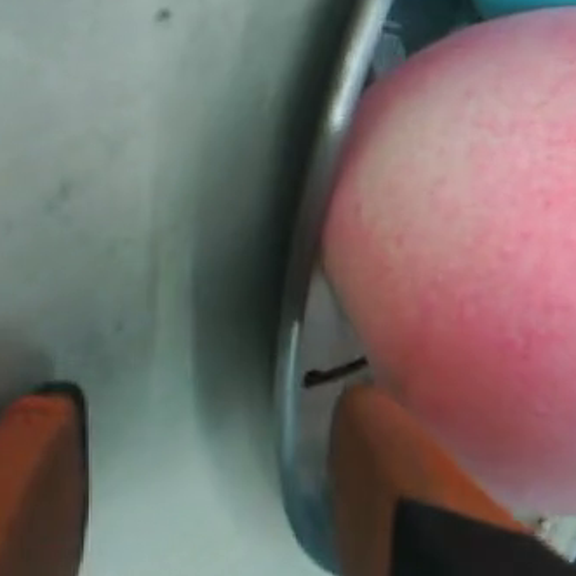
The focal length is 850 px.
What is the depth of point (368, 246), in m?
0.122
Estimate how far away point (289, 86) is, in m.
0.137
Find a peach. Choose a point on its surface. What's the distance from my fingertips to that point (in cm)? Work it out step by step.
Where the fingertips would meet: at (216, 445), depth ≈ 12.0 cm
Peach: at (538, 239), depth ≈ 10.8 cm
Ahead = object depth - fingertip depth = 10.8 - 12.0 = -1.2 cm
Right of the fingertips ≈ 4.0 cm
Down from the fingertips ≈ -2.9 cm
Straight-line distance = √(ahead² + right² + down²) = √((-1.2)² + 4.0² + (-2.9)²) = 5.1 cm
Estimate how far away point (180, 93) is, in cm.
11.8
